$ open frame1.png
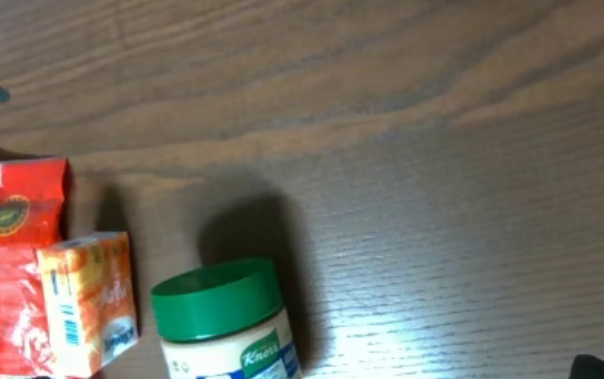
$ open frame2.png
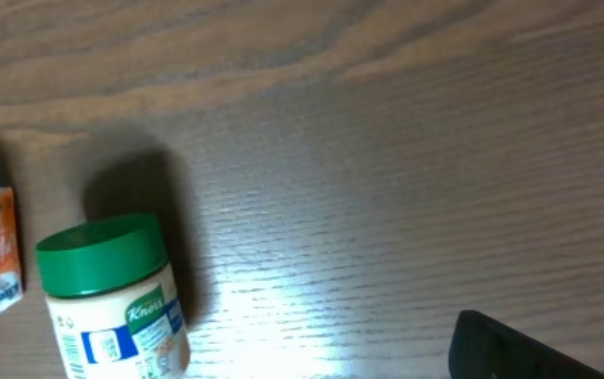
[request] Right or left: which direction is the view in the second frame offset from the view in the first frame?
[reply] right
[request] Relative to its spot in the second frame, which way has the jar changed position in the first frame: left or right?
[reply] right
